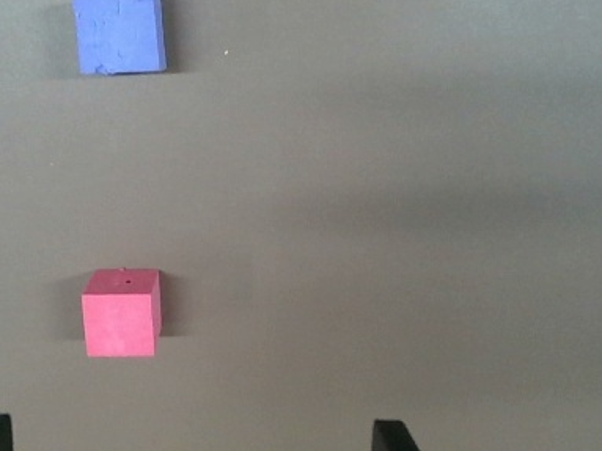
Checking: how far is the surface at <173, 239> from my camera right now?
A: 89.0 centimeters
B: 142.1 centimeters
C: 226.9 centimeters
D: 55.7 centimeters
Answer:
D
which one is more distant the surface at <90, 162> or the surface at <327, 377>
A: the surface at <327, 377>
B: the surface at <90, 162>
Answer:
A
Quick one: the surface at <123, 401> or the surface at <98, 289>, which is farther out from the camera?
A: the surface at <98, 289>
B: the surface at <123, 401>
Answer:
B
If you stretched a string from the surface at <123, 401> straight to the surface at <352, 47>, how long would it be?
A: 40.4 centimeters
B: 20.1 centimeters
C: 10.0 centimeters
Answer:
A
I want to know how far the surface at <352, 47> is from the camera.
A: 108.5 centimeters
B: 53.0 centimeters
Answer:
B
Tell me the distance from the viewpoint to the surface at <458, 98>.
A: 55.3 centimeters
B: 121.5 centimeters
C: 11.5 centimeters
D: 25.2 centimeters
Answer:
A
